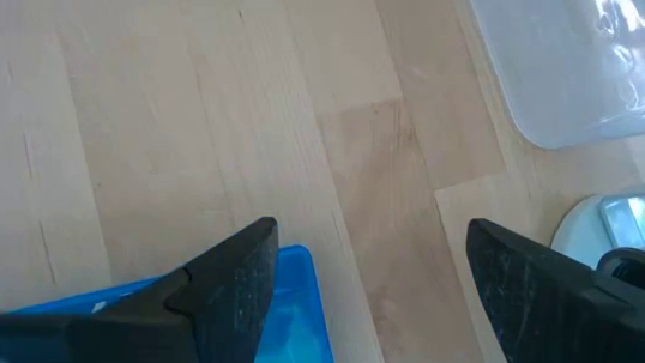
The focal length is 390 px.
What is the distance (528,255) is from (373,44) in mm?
136

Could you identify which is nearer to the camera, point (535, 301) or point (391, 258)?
point (535, 301)

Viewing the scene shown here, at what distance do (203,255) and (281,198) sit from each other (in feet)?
0.262

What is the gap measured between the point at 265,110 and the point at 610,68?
0.710 ft

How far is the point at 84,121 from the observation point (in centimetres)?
14.3

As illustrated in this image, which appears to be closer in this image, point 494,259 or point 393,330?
point 494,259

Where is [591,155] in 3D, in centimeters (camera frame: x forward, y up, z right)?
(21.7, 1.5, 15.4)

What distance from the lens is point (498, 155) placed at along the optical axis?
0.647 ft

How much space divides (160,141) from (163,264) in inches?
1.83

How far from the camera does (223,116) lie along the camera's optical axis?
0.520 feet

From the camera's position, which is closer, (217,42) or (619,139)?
(217,42)

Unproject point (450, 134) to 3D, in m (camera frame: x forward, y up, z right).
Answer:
(0.190, 0.023, 0.064)

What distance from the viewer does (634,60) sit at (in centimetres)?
23.8

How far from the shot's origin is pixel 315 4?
179 mm

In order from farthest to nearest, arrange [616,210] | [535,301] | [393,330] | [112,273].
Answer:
[616,210]
[393,330]
[112,273]
[535,301]

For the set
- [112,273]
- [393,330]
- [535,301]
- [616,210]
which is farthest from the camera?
[616,210]

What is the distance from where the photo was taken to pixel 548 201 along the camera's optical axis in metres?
0.203

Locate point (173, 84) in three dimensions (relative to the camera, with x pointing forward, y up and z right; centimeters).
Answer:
(15.4, 3.9, -6.0)

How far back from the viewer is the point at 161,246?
0.145m

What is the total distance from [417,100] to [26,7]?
0.541 feet

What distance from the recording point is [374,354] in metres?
0.163

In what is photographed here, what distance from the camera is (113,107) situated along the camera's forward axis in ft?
0.480

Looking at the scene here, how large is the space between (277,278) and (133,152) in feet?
0.240
